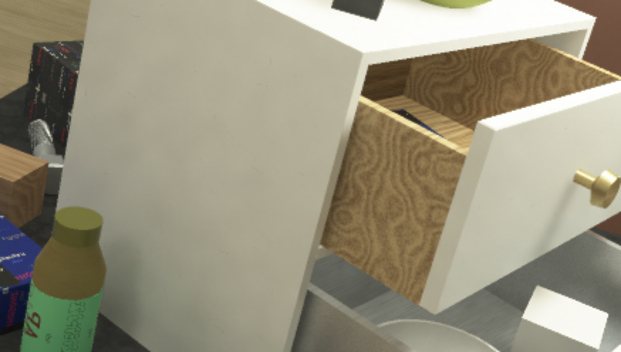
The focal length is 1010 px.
Estimate the distance from the camera to the bottle at (64, 301).
Answer:
66.9 centimetres
Estimate the distance from the camera to the bolt at (46, 152).
Answer:
94.5 centimetres
Estimate the distance from the camera to the spot at (503, 134).
Answer:
56.1 centimetres
Estimate the distance from the camera to the spot at (607, 331).
Answer:
85.4 centimetres
Estimate the distance from the camera to the spot at (148, 196).
Answer:
72.6 centimetres
